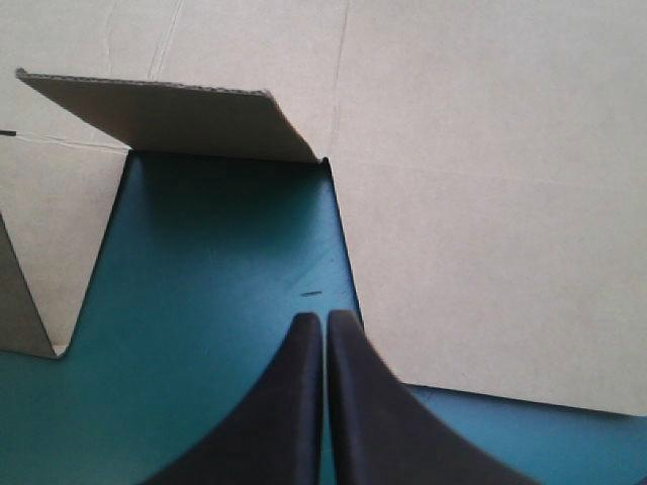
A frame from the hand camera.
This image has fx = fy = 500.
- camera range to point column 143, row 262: 23.5cm
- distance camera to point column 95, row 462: 20.3cm
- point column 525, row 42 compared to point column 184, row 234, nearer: point column 184, row 234
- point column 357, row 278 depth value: 22.9cm
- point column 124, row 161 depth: 25.5cm
